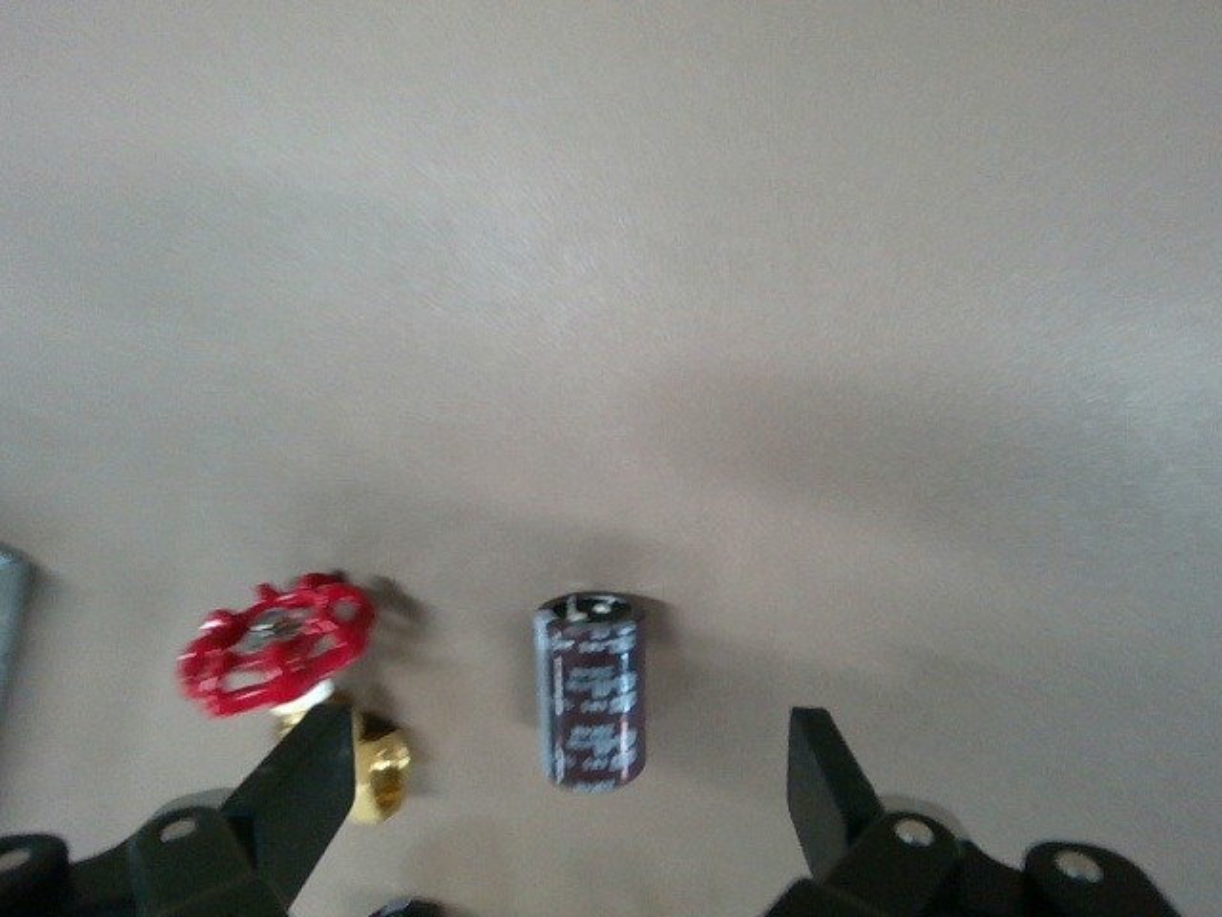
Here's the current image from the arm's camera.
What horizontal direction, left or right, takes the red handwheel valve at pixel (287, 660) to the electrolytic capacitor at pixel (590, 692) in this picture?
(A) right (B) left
A
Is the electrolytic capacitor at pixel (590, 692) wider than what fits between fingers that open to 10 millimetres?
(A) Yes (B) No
A
